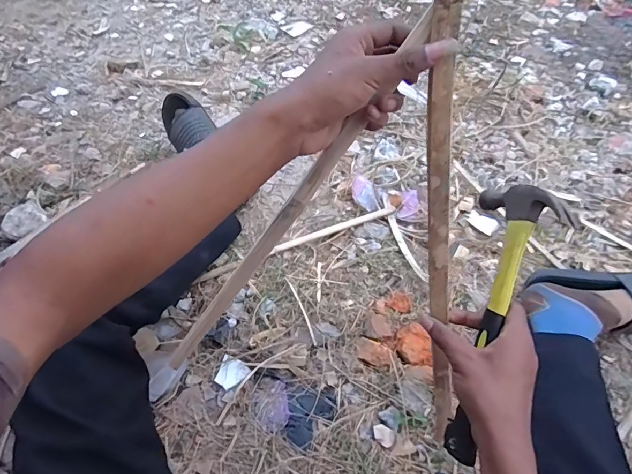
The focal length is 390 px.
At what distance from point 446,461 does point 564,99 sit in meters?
1.042

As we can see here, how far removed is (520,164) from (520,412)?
0.789 m

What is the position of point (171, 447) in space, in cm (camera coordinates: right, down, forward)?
(-21.1, 30.5, 54.9)

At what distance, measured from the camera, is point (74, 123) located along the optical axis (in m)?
0.974

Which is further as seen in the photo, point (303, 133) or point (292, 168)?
point (292, 168)

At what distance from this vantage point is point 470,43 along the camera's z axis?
125.9cm

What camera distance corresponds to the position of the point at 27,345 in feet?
0.727

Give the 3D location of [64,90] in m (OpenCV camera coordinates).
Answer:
(-0.721, -0.419, 1.075)

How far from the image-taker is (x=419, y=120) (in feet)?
3.496

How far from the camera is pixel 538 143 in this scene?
3.431 ft

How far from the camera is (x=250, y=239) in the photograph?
2.584ft

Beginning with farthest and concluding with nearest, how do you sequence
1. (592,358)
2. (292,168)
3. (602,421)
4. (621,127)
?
(621,127)
(292,168)
(592,358)
(602,421)

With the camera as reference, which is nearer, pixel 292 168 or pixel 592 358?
pixel 592 358

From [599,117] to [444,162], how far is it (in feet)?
3.373

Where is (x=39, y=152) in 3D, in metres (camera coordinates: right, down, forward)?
(-0.666, -0.204, 0.899)

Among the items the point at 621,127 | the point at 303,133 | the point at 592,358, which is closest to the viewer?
the point at 303,133

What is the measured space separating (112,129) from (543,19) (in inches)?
55.01

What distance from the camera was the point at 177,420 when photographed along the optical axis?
57.3 cm

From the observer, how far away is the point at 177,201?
272 mm

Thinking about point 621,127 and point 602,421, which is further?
point 621,127

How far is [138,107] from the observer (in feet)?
3.386

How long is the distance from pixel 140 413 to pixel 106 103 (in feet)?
2.929

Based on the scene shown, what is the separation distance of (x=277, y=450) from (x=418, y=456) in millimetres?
198
